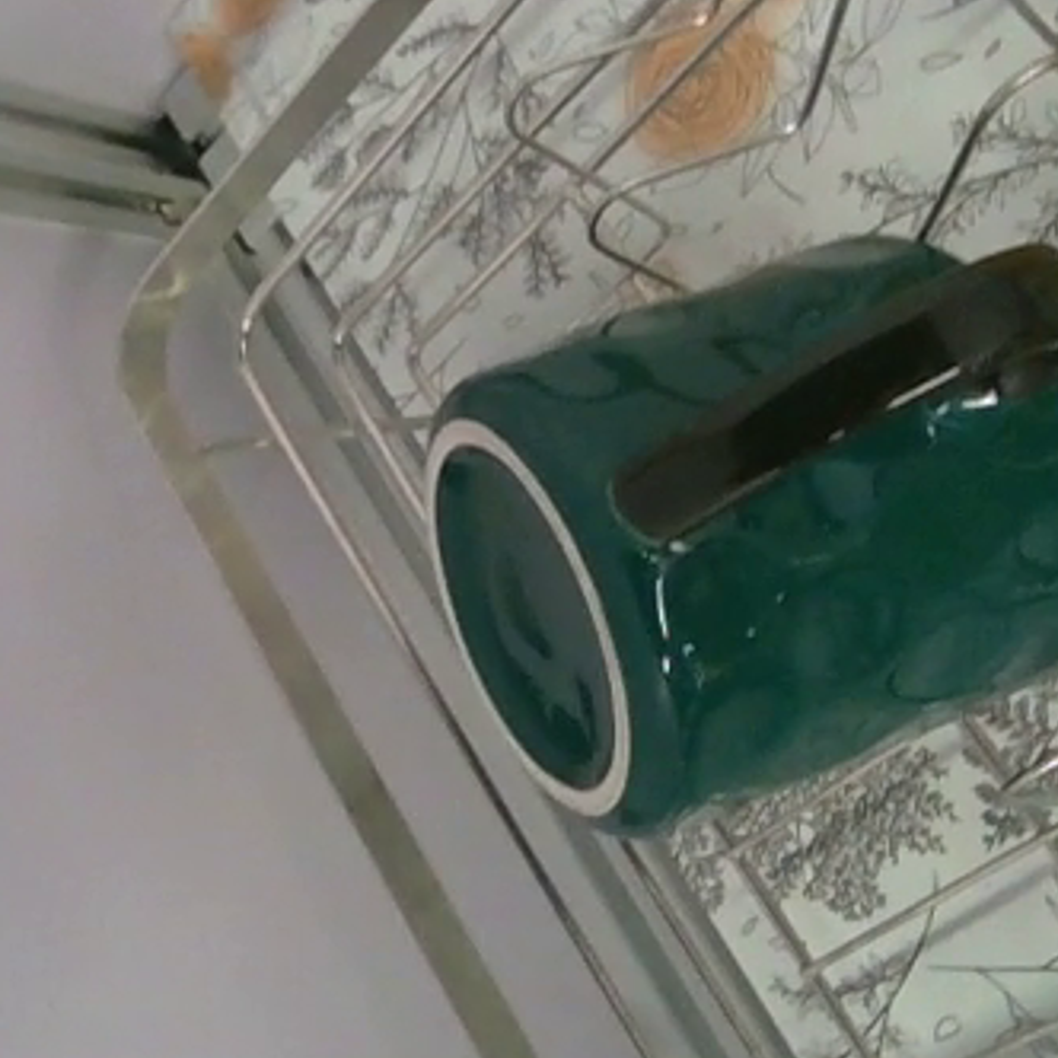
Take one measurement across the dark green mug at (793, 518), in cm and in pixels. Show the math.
Actual size ~ 7.7 cm
Edges: (713, 292), (875, 746)
Apparent size = sqrt((875 - 713)**2 + (746 - 292)**2) = 482 px
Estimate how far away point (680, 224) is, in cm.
34.6
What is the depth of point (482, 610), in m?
0.246
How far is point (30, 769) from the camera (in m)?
0.310
